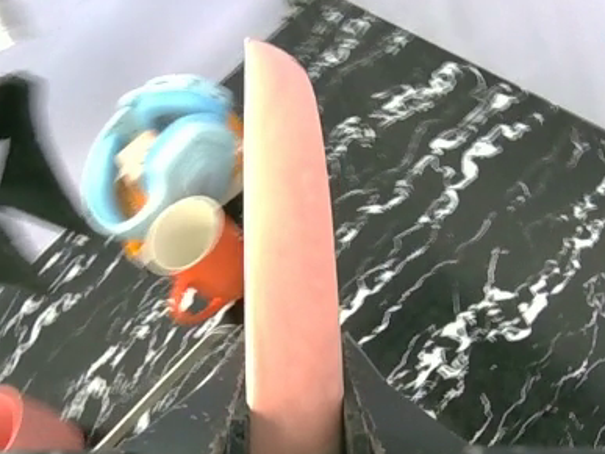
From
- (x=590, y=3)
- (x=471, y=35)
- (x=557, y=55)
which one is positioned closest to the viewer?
(x=590, y=3)

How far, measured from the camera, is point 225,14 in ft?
2.87

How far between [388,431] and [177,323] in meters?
0.61

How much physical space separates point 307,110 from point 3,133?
38.9 cm

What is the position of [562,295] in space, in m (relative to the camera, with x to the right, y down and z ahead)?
(0.223, 0.059, 0.521)

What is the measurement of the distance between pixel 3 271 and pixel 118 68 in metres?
0.51

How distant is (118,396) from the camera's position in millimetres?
656

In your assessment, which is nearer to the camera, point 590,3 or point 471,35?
point 590,3

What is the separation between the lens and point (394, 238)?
61.6 cm

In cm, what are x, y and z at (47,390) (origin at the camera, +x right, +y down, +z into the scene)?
(-29.6, 19.0, 70.1)

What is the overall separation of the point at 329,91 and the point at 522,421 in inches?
17.62

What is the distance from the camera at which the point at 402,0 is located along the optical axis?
71.4cm

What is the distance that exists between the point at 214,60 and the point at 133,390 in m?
0.49

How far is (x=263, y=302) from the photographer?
0.10 meters

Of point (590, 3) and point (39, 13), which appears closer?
point (590, 3)

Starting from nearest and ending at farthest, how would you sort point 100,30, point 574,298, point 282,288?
point 282,288, point 574,298, point 100,30

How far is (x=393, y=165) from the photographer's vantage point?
66.3 cm

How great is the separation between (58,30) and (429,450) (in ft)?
2.60

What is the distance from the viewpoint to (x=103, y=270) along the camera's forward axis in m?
0.76

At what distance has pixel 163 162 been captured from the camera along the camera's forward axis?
0.64 meters

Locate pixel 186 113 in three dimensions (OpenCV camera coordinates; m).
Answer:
(-0.129, -0.126, 0.694)

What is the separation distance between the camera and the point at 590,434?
1.502 ft

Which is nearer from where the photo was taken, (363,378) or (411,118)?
(363,378)
